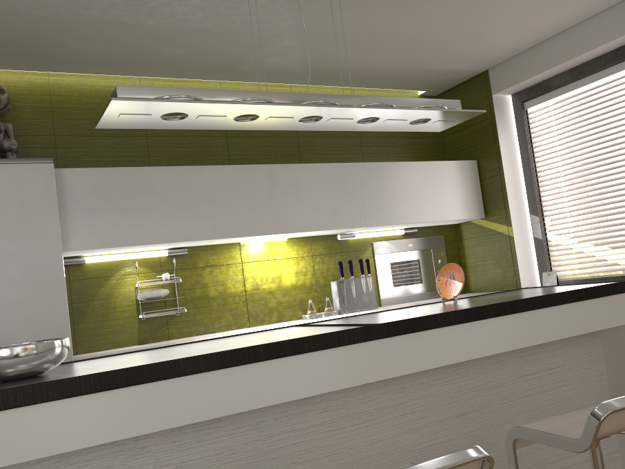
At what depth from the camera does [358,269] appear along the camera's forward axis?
4.32m

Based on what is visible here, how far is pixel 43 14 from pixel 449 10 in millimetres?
2041

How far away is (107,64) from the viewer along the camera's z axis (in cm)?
342

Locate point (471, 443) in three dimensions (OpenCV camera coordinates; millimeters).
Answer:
(669, 877, 2564)

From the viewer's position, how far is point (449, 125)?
3002 mm

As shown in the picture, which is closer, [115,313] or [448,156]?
[115,313]

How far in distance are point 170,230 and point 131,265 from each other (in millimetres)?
399

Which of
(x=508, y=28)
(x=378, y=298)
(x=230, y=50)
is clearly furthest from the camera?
(x=378, y=298)

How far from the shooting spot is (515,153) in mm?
4435

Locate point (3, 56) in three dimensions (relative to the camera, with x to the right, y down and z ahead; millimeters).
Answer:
(-1589, -914, 3137)

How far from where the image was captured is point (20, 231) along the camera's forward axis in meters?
2.89

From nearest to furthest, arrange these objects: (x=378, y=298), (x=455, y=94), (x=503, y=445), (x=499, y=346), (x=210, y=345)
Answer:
(x=210, y=345) < (x=499, y=346) < (x=503, y=445) < (x=378, y=298) < (x=455, y=94)

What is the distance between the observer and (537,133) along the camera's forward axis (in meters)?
12.3

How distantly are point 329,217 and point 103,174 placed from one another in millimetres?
1385

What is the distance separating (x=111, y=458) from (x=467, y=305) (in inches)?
60.0

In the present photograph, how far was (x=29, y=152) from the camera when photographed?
11.1 feet

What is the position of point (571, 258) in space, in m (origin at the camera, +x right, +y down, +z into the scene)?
(1.75, 0.16, 4.14)

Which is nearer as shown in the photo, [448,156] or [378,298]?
[378,298]

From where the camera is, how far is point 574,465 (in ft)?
9.29

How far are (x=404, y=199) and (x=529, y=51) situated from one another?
1.28 metres

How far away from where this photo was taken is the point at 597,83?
1212 cm

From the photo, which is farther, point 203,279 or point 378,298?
point 378,298

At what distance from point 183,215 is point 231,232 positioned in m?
0.30
